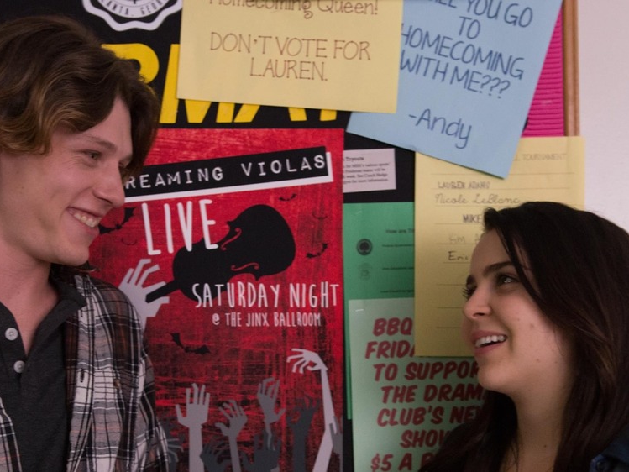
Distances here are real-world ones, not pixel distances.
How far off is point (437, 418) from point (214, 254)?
18.3 inches

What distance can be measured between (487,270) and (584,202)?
314 mm

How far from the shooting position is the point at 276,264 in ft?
4.08

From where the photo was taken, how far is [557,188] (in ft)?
4.17

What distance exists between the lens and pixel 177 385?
123cm

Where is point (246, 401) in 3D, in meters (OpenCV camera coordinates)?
(-0.11, 0.27, 1.23)

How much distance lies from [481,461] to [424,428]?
6.5 inches

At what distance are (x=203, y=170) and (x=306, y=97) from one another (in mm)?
209

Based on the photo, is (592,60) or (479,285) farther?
(592,60)

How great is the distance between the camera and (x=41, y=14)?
123 centimetres

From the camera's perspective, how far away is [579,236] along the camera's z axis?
1045 mm

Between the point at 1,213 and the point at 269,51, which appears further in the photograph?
the point at 269,51

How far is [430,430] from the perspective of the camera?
4.15 ft

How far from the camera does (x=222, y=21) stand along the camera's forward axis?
1239 millimetres

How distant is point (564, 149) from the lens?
4.16ft

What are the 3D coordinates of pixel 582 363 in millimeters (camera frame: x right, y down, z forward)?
(358, 170, 1018)

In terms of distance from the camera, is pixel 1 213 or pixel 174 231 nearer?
pixel 1 213

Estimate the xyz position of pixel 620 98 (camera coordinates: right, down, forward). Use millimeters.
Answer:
(519, -233, 1296)

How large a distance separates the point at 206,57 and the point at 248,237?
1.01 feet

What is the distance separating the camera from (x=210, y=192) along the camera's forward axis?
4.07ft

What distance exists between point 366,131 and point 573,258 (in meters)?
0.40
